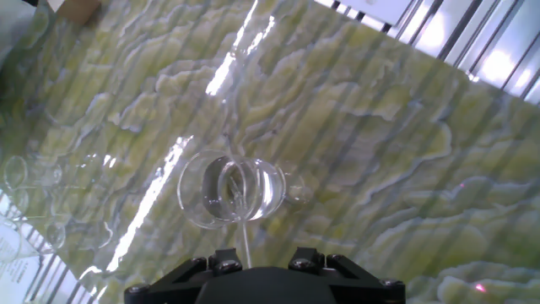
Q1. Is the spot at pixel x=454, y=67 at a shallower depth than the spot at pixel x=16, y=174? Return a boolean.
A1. true

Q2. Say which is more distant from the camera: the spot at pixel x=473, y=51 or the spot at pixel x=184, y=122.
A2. spot at pixel x=184, y=122

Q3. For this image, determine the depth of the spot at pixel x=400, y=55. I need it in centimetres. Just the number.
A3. 48.9

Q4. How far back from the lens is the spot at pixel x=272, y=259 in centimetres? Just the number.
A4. 53.4

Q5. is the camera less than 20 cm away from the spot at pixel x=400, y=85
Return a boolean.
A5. false

